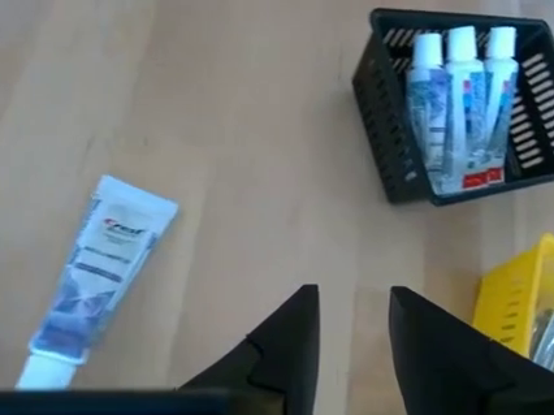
(1) For someone being photographed and looking back at this camera, is the white tube near <94, 281> on their right or left?
Solution: right
(2) In the unaltered camera image, is the white tube near <94, 281> to the left or right of the gripper?
Solution: left
